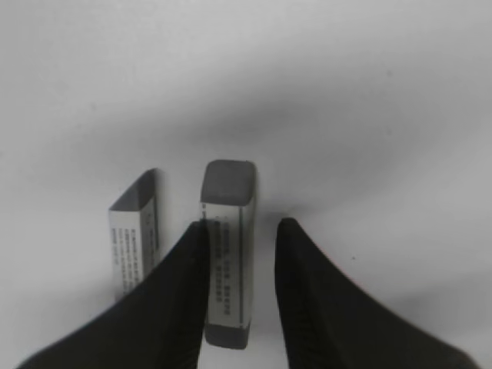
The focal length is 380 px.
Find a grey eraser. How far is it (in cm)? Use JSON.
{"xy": [228, 254], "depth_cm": 12.1}
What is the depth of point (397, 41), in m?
0.108
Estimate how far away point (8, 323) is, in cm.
14.8
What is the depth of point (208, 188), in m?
0.119
